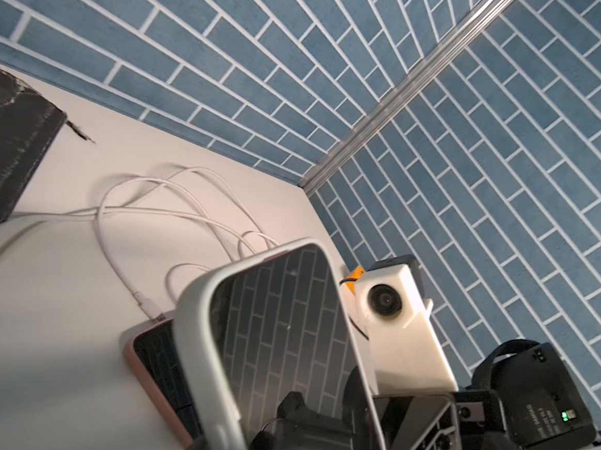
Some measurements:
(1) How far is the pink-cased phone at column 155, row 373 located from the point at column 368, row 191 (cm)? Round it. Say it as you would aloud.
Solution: Sixty centimetres
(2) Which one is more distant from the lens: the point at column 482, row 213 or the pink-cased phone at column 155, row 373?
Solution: The point at column 482, row 213
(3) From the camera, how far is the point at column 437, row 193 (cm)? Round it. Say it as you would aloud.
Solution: Seventy centimetres
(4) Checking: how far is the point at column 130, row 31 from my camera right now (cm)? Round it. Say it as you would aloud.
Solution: Forty-four centimetres
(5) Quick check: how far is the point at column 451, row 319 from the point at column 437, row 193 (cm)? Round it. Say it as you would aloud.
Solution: Twenty-five centimetres
